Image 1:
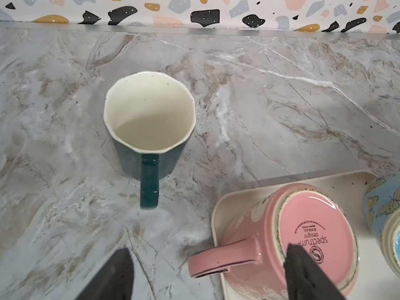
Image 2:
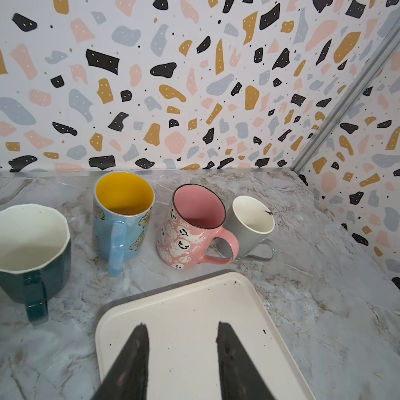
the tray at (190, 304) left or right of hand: Right.
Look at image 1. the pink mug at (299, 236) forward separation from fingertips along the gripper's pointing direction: 8.4cm.
